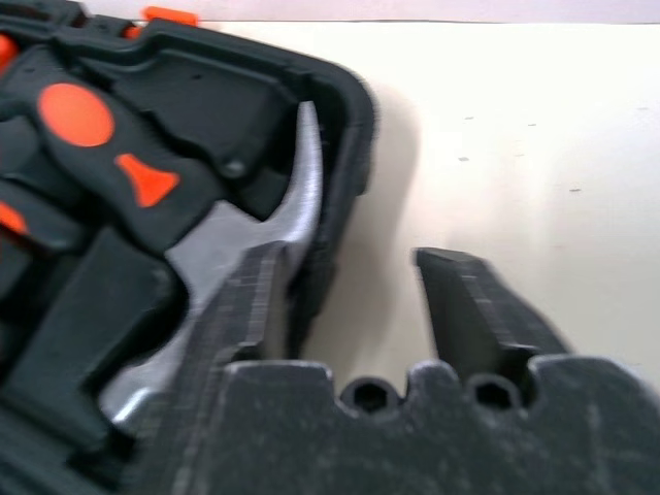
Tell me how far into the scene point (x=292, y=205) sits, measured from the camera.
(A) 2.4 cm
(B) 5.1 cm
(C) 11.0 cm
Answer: (C) 11.0 cm
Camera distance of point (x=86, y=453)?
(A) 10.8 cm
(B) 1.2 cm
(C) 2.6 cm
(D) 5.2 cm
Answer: (A) 10.8 cm
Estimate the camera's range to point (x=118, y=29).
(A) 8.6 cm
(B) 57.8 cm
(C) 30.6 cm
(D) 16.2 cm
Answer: (D) 16.2 cm
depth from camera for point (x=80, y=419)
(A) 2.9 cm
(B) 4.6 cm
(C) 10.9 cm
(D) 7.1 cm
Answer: (C) 10.9 cm
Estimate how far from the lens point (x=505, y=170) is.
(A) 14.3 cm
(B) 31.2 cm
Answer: (A) 14.3 cm
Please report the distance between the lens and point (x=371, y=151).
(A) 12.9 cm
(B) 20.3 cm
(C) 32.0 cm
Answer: (A) 12.9 cm
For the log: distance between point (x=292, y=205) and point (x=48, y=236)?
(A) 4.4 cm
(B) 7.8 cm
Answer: (B) 7.8 cm
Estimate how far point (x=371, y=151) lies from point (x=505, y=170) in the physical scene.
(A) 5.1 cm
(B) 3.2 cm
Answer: (A) 5.1 cm
